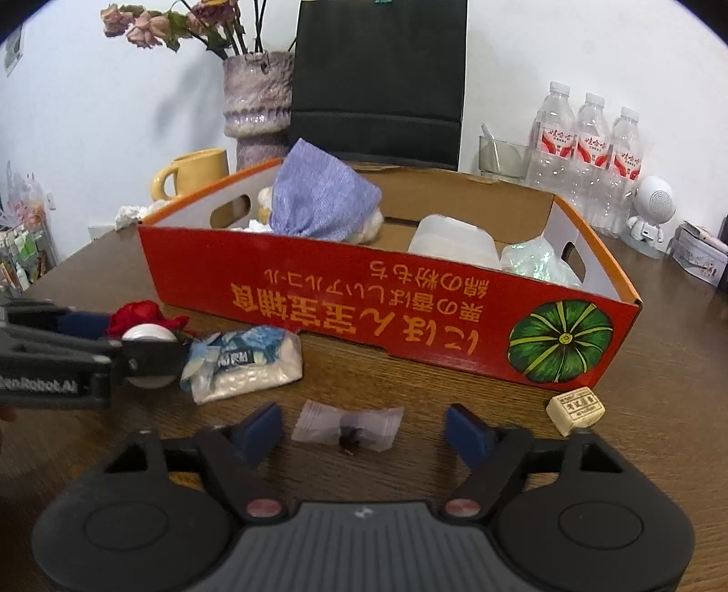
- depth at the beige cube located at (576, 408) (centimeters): 15.6
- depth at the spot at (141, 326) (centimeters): 15.7
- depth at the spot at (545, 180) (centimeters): 44.0
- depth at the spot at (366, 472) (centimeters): 14.5
